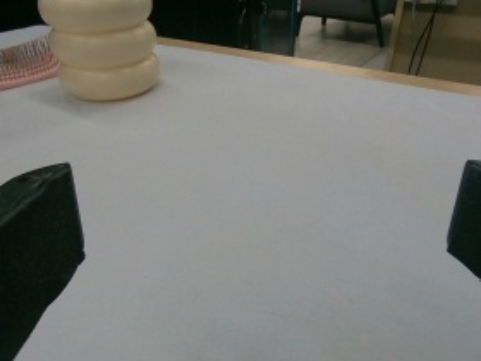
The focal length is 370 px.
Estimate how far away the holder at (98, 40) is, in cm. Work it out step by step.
Actual span ≈ 9.8 cm
Edges: (51, 45), (155, 34)
Span in pixels = sqrt((155 - 51)^2 + (45 - 34)^2) = 105 px
Distance = focal length * actual span / span in pixels = 370 * 9.8 / 105 = 34.5 cm
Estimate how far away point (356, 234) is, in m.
0.203
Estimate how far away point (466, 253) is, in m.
0.088
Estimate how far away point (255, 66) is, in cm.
46.3
